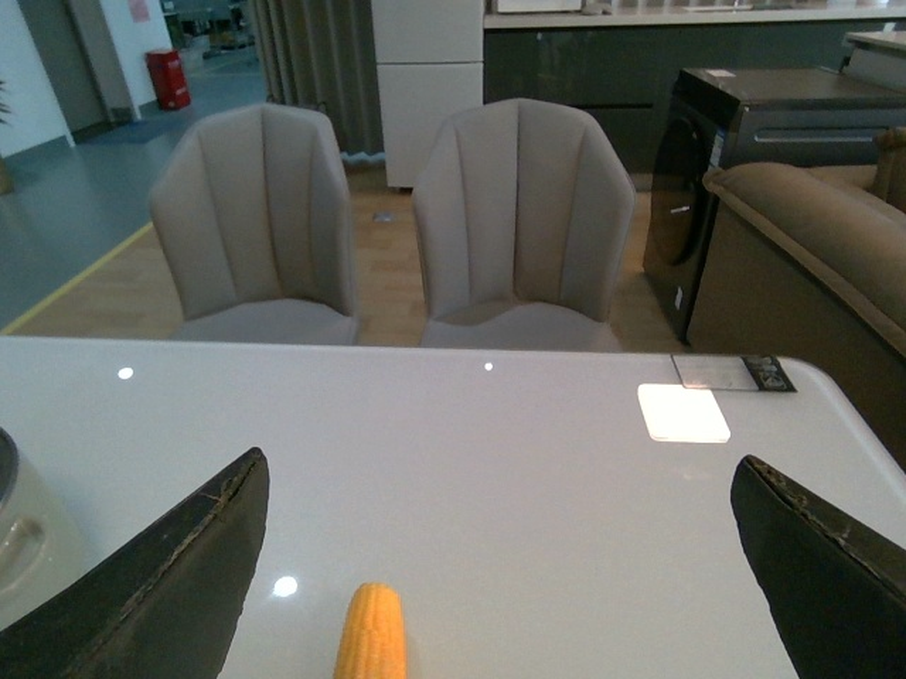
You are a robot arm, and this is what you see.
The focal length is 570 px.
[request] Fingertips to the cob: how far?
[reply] 33.4cm
